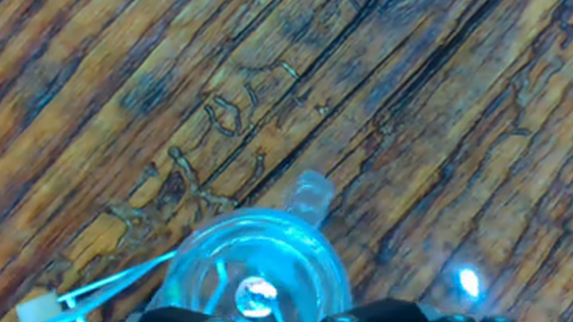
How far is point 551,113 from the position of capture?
435 mm

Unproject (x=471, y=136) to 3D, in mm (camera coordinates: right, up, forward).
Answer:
(112, 15, 436)

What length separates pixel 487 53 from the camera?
43.6cm

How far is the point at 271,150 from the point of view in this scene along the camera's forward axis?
1.434ft

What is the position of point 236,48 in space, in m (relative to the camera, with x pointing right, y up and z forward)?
(-0.031, 0.069, 0.438)

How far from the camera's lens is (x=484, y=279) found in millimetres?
435

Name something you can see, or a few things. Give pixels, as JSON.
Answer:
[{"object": "cup", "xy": [247, 273]}]

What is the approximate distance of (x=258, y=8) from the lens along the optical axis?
43.8cm

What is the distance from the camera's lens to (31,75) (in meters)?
0.440

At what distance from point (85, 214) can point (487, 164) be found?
0.806 ft

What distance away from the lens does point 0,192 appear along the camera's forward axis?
439mm

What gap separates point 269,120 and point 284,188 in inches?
1.68

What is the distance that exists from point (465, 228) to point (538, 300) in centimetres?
6.0

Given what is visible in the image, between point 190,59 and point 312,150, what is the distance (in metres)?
0.094

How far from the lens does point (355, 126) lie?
437mm
